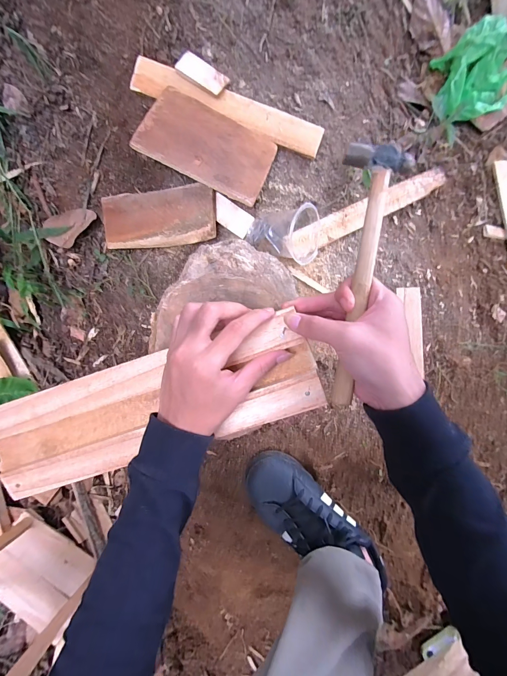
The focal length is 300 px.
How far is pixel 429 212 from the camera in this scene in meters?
0.546

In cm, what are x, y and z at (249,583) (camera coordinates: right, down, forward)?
(-0.7, 42.1, 51.0)

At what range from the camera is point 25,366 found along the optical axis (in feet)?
2.214

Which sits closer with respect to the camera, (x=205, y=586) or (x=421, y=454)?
(x=421, y=454)

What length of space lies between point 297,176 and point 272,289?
0.250 m

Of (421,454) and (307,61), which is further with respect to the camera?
(307,61)

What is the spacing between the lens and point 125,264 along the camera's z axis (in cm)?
50.2

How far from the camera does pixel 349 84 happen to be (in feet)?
1.547

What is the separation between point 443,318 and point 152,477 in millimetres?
495

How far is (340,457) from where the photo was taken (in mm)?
494

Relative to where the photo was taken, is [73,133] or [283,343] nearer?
[283,343]

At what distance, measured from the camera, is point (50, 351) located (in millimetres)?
655

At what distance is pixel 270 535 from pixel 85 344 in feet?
1.602

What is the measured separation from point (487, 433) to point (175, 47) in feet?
2.748

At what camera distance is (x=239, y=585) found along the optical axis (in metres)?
0.510

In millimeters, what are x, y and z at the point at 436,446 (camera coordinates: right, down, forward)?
(143, 84, 232)

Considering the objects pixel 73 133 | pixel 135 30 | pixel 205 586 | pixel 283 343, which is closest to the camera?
pixel 283 343

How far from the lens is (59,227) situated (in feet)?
1.680

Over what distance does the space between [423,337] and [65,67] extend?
69.6cm

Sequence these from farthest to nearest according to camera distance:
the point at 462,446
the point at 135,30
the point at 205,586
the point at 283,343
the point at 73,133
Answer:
the point at 205,586 → the point at 73,133 → the point at 135,30 → the point at 283,343 → the point at 462,446

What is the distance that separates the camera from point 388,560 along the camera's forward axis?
0.539 metres

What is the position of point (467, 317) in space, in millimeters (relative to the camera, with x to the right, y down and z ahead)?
(378, -36, 527)

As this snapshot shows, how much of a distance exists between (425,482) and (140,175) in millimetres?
544
